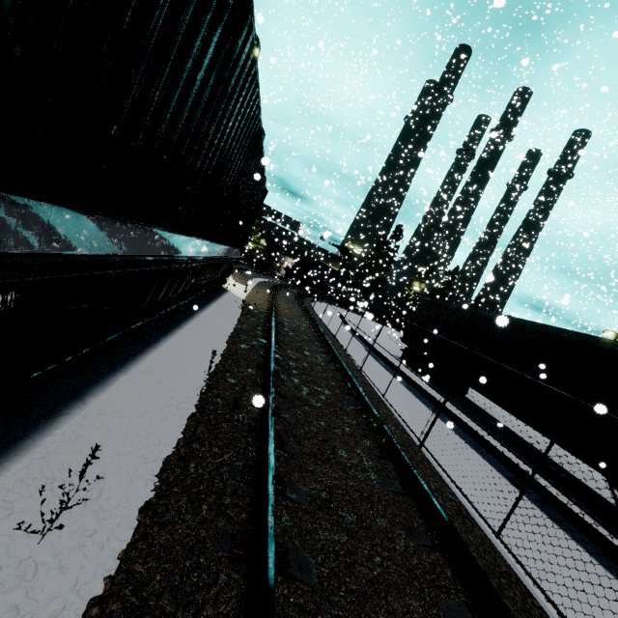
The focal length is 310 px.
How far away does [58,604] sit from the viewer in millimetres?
1518

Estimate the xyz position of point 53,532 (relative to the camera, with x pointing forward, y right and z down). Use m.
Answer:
(1.77, -1.47, 1.28)

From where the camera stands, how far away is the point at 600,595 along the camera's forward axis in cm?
465

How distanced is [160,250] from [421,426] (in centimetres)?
718

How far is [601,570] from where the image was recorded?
5.43 meters

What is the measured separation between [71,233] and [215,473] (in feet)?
7.26

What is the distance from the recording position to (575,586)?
459 centimetres

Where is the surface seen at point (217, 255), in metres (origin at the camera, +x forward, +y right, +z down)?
(6.37, -1.88, -1.10)

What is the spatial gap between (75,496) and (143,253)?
183 centimetres

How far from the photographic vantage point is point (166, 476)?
257 centimetres

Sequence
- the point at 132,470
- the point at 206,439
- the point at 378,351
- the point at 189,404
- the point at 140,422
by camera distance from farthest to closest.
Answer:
the point at 378,351
the point at 189,404
the point at 206,439
the point at 140,422
the point at 132,470

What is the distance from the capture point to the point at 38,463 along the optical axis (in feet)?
6.70

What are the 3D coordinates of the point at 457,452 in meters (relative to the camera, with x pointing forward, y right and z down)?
(7.93, 3.80, 3.68)

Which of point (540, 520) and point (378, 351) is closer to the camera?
point (540, 520)

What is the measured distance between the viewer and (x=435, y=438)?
7.73 metres

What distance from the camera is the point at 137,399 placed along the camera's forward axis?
10.5 ft

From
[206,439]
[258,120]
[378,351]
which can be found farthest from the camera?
[378,351]

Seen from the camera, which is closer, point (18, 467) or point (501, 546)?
point (18, 467)

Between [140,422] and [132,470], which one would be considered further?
[140,422]

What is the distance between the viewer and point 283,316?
12.6 meters

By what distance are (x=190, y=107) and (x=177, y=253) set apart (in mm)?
1520

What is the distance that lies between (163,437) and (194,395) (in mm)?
1009

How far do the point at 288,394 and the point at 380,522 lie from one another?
7.87 ft
